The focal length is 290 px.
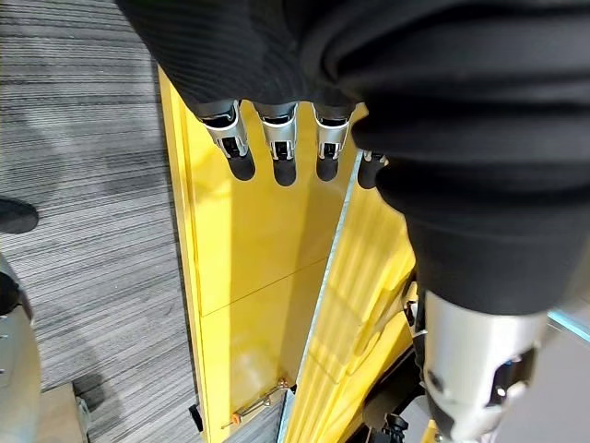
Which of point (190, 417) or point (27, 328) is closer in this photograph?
point (27, 328)

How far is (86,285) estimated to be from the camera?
701 millimetres

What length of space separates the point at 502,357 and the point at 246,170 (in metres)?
0.145

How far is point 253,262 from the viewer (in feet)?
2.445

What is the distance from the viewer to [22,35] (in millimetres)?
436

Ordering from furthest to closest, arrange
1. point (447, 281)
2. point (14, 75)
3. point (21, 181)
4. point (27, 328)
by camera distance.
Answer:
point (21, 181), point (14, 75), point (27, 328), point (447, 281)

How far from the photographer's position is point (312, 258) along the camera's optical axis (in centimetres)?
94.7

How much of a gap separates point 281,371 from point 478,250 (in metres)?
1.269

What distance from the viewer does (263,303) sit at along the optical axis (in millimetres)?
871

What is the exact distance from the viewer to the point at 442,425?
0.110m

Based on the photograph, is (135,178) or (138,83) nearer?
(138,83)

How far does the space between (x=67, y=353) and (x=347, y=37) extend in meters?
0.991

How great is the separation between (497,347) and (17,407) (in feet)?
0.996

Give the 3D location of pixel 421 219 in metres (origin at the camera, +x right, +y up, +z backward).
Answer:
(0.027, 0.005, -0.066)

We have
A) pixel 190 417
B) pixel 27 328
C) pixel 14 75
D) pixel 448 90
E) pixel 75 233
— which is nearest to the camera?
pixel 448 90

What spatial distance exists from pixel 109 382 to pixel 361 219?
103.6 cm

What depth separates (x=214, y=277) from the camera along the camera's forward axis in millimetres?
675

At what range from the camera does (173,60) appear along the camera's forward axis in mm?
75

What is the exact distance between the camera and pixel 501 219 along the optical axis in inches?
2.15

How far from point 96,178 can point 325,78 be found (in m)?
0.695

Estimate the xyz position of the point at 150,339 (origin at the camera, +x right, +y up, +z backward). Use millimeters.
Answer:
(-479, -317, -924)

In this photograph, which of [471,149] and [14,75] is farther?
[14,75]

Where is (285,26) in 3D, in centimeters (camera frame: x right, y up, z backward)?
(-0.3, 4.4, -6.0)
